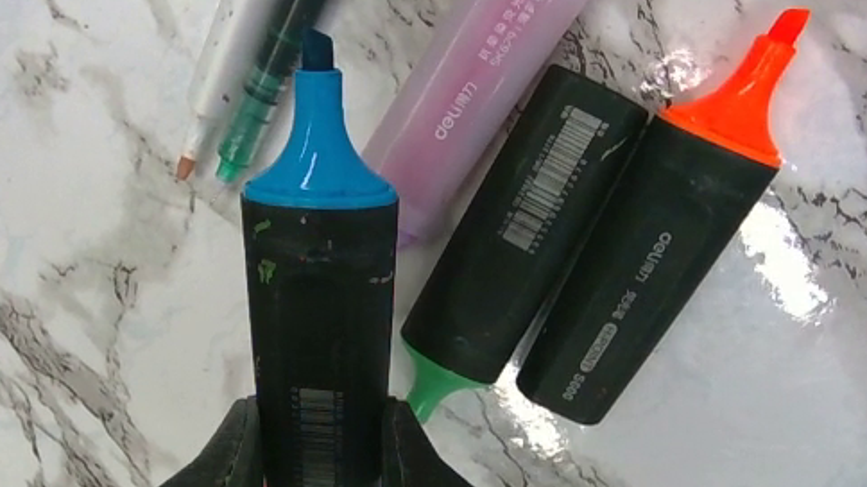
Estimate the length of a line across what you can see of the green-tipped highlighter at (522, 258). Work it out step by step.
Physical span ≈ 2.8 cm
Edges: (458, 222), (563, 281)
Apparent span = √((563 − 458)² + (281 − 222)²) = 120 px
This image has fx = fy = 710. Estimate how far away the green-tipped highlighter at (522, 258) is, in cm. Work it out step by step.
Depth = focal length × physical span ÷ apparent span = 710 × 2.8 ÷ 120 = 16.6 cm
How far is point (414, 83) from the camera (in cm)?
15.5
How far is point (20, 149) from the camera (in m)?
0.201
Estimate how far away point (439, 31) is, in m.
0.152
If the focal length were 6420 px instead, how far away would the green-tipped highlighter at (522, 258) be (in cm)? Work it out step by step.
Depth = focal length × physical span ÷ apparent span = 6420 × 2.8 ÷ 120 = 149.8 cm
